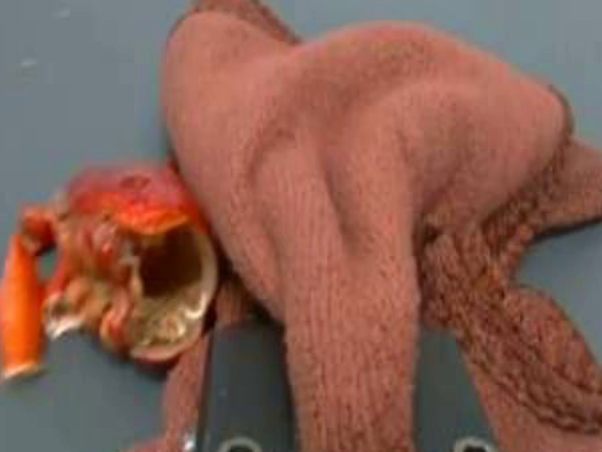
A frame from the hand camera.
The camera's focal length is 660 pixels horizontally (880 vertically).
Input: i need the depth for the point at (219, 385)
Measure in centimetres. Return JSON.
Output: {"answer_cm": 10.7}
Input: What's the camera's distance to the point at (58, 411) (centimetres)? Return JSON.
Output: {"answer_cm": 14.1}
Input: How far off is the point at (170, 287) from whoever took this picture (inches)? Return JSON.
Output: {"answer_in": 5.8}
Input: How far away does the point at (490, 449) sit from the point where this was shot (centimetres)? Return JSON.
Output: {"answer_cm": 9.4}
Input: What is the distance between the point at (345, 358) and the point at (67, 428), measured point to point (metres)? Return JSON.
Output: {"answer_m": 0.071}
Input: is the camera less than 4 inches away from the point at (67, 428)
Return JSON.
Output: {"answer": false}
